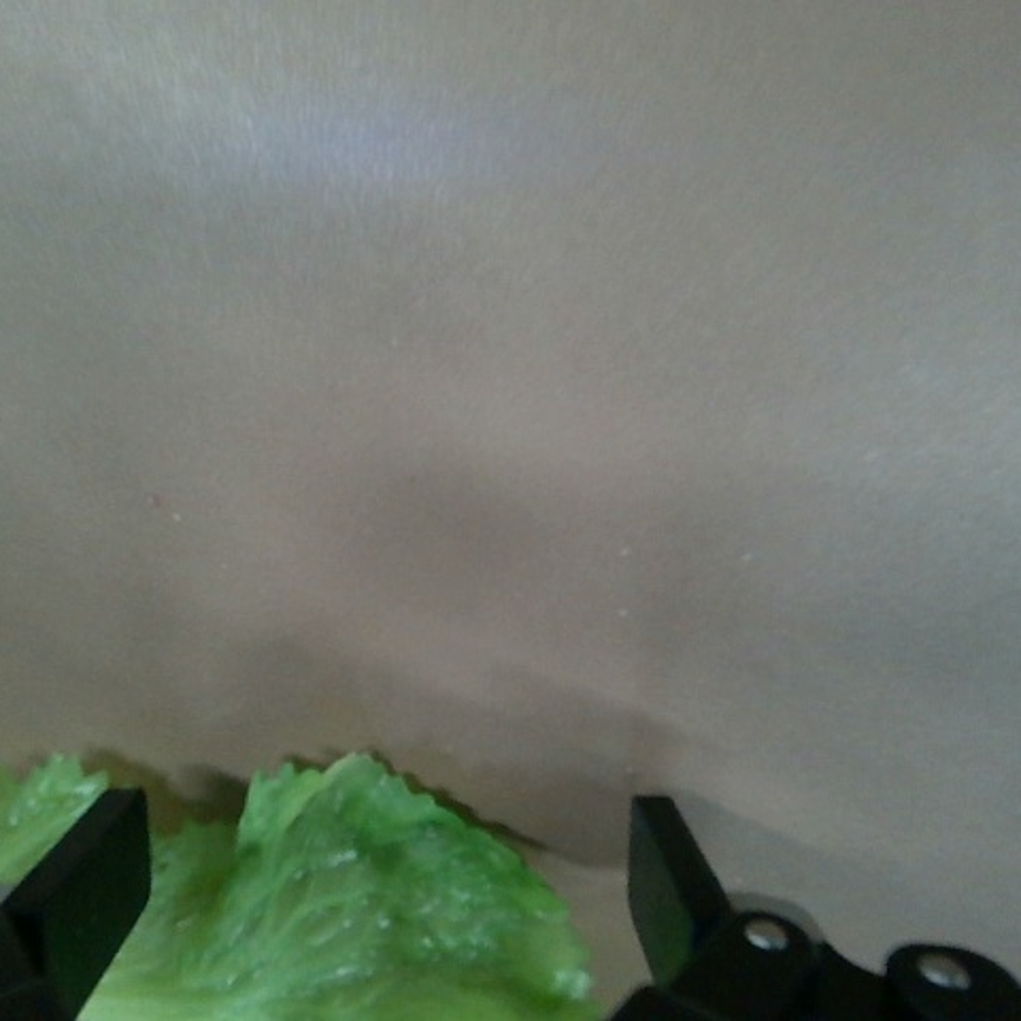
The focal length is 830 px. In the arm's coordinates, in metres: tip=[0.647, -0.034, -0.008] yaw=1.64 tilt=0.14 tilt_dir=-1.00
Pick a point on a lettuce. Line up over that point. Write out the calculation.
Lettuce: at (352, 902)
Where the gripper would land: (395, 813)
Error right in the picture ≈ -0.006 m
Error up in the picture ≈ -0.012 m
Picture right, in the arm's axes = (cos(yaw), sin(yaw)) = (cos(1.64), sin(1.64)) = (-0.069, 0.998)
Picture up, in the arm's axes = (-sin(yaw), cos(yaw)) = (-0.998, -0.069)
Move = error right × picture right + error up × picture up = -0.006 × (-0.069, 0.998) + (-0.012) × (-0.998, -0.069) = (0.012, -0.005) m
Target = tip + move = (0.647, -0.034) + (0.012, -0.005) = (0.659, -0.039) m
Length of the move = √(0.012² + (-0.005)²) = 0.013 m
Lined up before moving (within 0.02 m)? 0.013 < 0.02, so yes
